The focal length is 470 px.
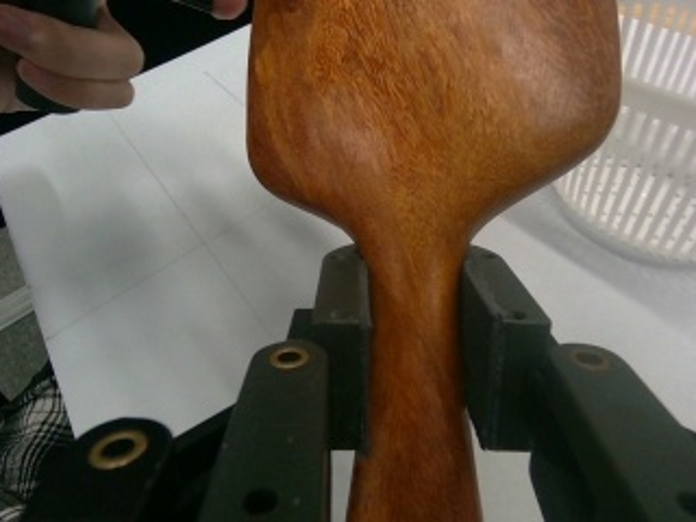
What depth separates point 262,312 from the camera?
0.27 metres

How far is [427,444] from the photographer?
77 millimetres

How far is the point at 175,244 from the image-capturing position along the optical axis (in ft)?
1.03

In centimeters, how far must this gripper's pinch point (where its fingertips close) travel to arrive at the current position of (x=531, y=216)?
19.6

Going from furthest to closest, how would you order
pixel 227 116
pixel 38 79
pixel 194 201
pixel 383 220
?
pixel 227 116
pixel 194 201
pixel 38 79
pixel 383 220

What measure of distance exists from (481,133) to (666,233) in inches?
7.74

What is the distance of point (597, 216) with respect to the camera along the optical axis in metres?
0.25

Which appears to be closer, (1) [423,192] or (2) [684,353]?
(1) [423,192]

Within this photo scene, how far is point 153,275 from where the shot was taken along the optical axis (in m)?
0.30

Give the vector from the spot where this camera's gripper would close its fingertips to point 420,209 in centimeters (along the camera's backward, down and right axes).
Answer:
(2.9, -1.5, 0.0)

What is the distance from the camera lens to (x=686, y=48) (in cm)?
33.3

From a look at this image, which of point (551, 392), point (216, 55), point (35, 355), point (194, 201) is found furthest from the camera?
point (35, 355)

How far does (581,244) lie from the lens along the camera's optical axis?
26.1cm

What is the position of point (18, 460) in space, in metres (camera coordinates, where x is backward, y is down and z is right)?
(-0.294, 0.122, -0.201)

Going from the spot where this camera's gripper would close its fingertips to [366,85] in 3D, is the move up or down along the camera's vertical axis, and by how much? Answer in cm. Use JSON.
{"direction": "up", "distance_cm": 3.7}

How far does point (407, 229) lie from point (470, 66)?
3.0cm

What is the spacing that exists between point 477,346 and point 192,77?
447 mm

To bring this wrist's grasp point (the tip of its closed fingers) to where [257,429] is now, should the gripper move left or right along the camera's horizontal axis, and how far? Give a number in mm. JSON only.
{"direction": "left", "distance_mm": 23}

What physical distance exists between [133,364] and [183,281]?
5.7 cm

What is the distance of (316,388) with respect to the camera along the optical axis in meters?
0.06

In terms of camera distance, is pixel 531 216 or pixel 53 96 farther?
pixel 531 216

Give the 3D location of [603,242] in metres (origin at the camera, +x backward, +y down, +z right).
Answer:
(-0.258, -0.010, 0.143)

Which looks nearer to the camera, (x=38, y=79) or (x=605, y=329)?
(x=38, y=79)

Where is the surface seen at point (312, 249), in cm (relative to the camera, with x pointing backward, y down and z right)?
(-29.3, -0.7, -2.2)

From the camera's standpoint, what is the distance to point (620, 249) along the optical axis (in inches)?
9.92

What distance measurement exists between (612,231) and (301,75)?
0.22m
